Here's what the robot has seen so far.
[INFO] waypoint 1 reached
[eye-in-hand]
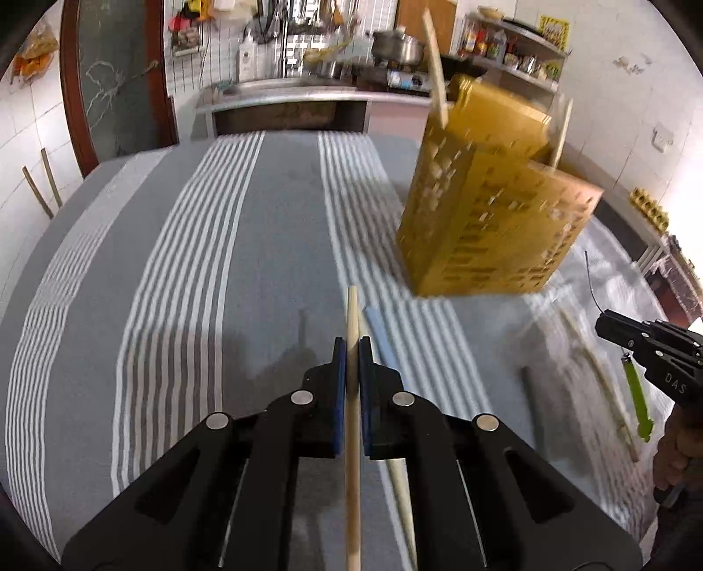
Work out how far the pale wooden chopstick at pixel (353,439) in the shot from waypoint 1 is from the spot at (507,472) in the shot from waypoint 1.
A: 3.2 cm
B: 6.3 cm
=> B
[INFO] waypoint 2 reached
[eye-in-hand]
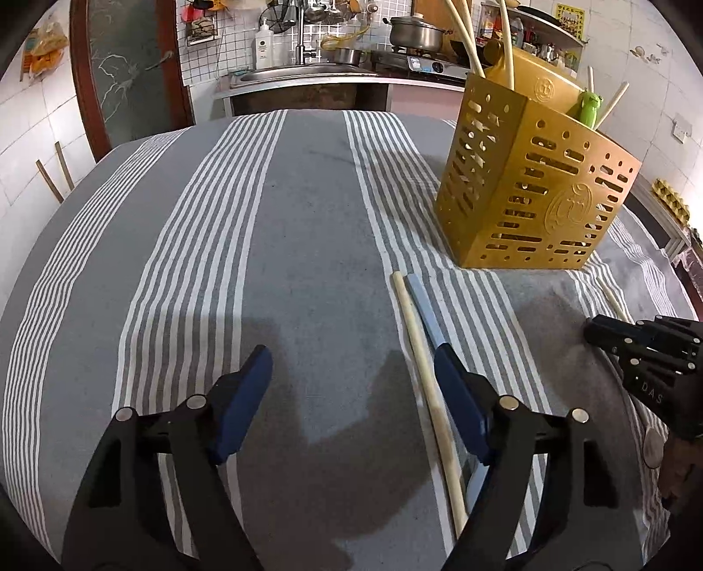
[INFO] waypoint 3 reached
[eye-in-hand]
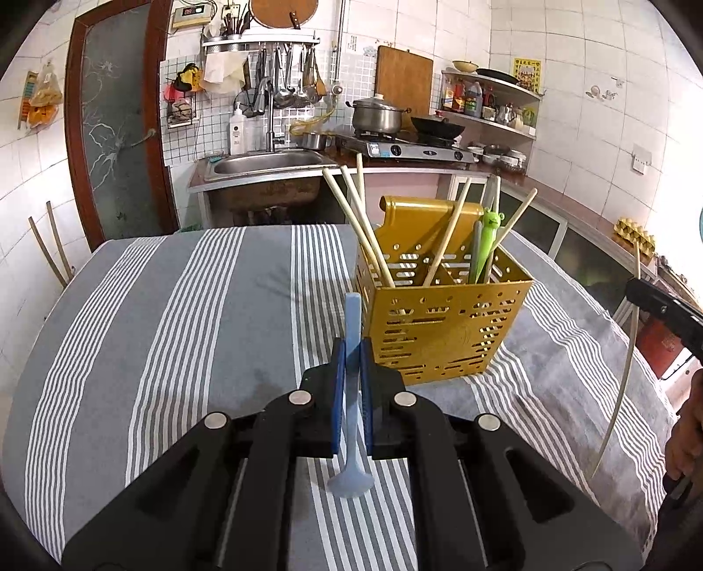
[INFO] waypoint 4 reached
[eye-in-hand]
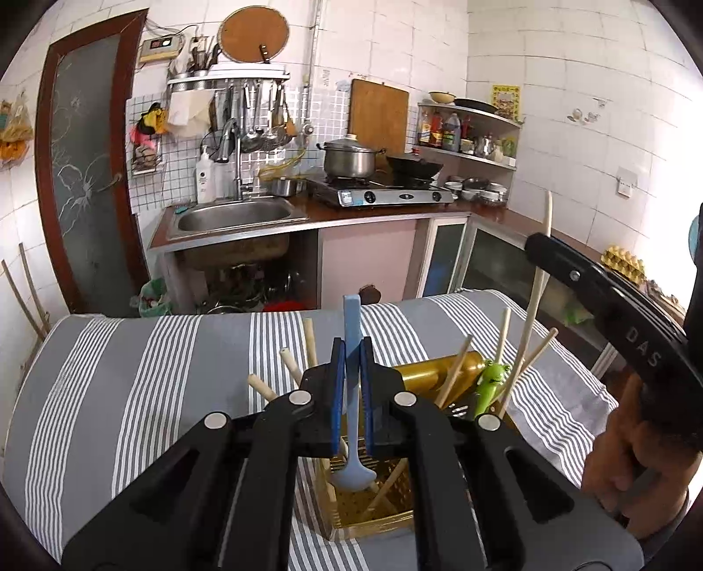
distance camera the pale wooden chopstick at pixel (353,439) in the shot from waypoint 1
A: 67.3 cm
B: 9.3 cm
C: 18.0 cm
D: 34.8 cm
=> B
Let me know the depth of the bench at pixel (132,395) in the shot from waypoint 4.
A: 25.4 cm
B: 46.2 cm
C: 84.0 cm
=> A
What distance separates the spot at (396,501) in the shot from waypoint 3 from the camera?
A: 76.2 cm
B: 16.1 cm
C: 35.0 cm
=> B
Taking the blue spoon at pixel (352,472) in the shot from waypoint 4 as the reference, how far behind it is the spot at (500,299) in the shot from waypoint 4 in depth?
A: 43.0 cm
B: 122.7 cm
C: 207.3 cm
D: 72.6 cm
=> A
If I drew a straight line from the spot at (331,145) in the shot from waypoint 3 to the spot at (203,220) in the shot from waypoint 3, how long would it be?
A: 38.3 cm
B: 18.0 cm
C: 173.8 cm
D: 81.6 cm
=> D
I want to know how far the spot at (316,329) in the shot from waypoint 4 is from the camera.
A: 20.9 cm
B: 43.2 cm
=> B
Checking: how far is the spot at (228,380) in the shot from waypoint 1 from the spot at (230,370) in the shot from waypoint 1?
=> 0.8 cm
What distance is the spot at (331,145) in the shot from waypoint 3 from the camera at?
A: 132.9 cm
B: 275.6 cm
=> A
